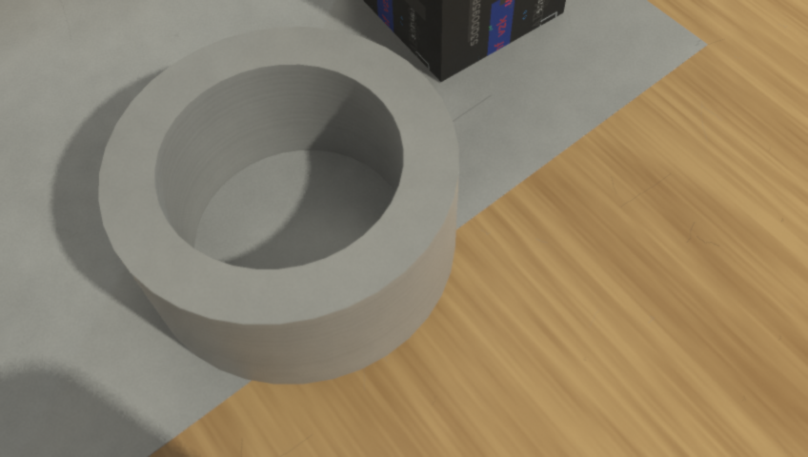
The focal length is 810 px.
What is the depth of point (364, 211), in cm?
29.3
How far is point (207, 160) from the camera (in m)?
0.28
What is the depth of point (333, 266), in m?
0.23
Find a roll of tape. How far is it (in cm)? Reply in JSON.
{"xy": [254, 122], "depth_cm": 28.8}
